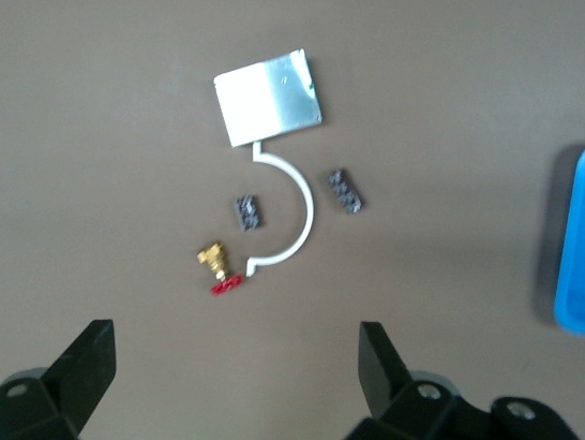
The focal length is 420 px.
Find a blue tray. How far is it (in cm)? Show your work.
Pixel: (579, 287)
Edges: (578, 160), (578, 332)
Size in pixels = 332 − 160 = 172 px
Real size ≈ 23.5 cm
Depth = focal length × real size ÷ size in pixels = 420 × 23.5 ÷ 172 = 57.4 cm
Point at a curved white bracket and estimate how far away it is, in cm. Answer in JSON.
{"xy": [260, 156], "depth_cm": 59.7}
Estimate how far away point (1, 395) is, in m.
0.103
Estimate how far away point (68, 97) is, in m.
0.646
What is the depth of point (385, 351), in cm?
12.6
